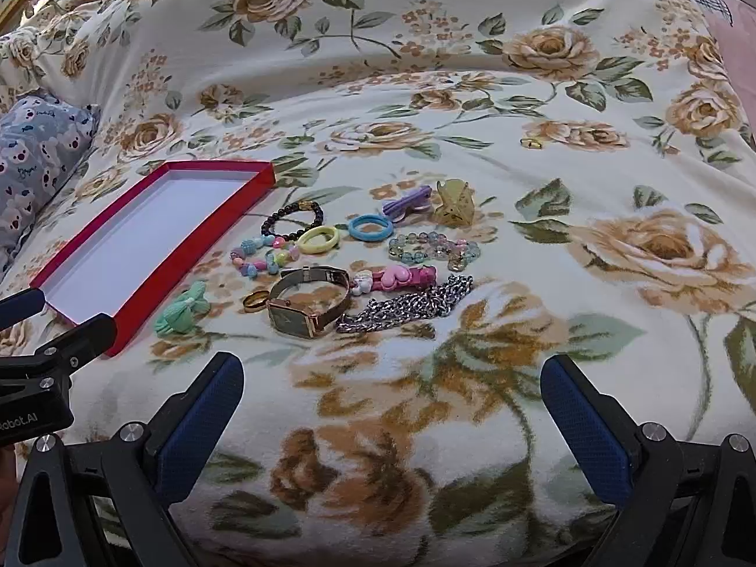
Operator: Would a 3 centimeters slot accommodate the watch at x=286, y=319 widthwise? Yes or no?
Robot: no
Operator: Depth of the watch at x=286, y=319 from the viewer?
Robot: approx. 22.5 centimeters
